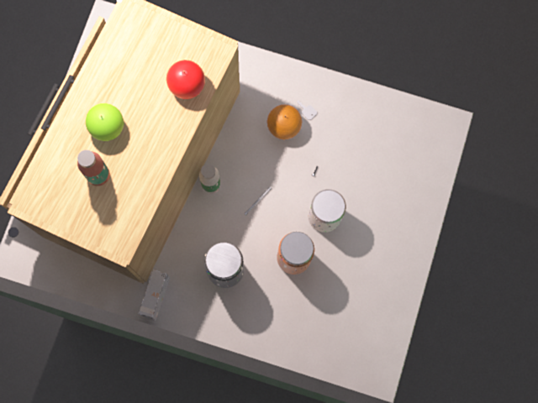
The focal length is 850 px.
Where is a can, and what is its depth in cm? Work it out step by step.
Pixel: (326, 210)
Edges: (311, 203), (341, 218)
Apparent size = √((341 − 311)² + (218 − 203)²) = 34 px
Actual size ≈ 7.0 cm
Distance = focal length × actual size ÷ apparent size = 850 × 7.0 ÷ 34 = 175.0 cm
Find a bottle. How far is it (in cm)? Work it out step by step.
Pixel: (92, 168)
Edges: (83, 174), (102, 160)
Apparent size = √((102 − 83)² + (174 − 160)²) = 24 px
Actual size ≈ 4.2 cm
Distance = focal length × actual size ÷ apparent size = 850 × 4.2 ÷ 24 = 148.8 cm
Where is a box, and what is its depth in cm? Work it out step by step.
Pixel: (154, 295)
Edges: (147, 316), (162, 272)
Apparent size = √((162 − 147)² + (316 − 272)²) = 46 px
Actual size ≈ 9.7 cm
Distance = focal length × actual size ÷ apparent size = 850 × 9.7 ÷ 46 = 179.2 cm
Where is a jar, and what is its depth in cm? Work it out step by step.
Pixel: (295, 253)
Edges: (279, 245), (310, 260)
Apparent size = √((310 − 279)² + (260 − 245)²) = 34 px
Actual size ≈ 7.0 cm
Distance = focal length × actual size ÷ apparent size = 850 × 7.0 ÷ 34 = 175.0 cm
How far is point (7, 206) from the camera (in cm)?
175.6
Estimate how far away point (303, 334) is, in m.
1.82
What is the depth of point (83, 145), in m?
1.62
